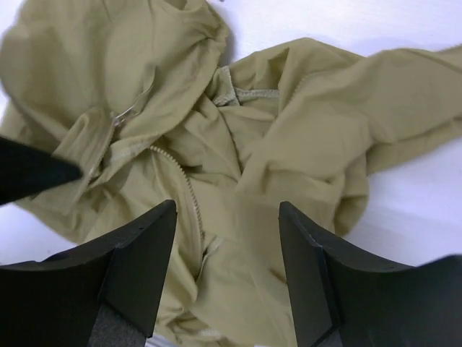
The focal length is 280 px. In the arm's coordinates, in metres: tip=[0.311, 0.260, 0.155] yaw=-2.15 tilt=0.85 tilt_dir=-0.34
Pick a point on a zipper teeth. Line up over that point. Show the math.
Zipper teeth: pixel (162, 152)
Where the gripper would land: (253, 192)
Offset right in the picture ≈ -0.095 m
Offset up in the picture ≈ 0.031 m
Picture right, in the arm's axes = (cos(yaw), sin(yaw)) = (cos(-2.15), sin(-2.15)) = (-0.547, -0.837)
Picture up, in the arm's axes = (-sin(yaw), cos(yaw)) = (0.837, -0.547)
Move = offset right * picture right + offset up * picture up = -0.095 * (-0.547, -0.837) + 0.031 * (0.837, -0.547) = (0.078, 0.063) m
New position = tip + move = (0.311, 0.260) + (0.078, 0.063) = (0.389, 0.323) m
Length of the move = sqrt(0.078^2 + 0.063^2) = 0.100 m
Lined up already (within 0.02 m)? 0.100 >= 0.02, so no
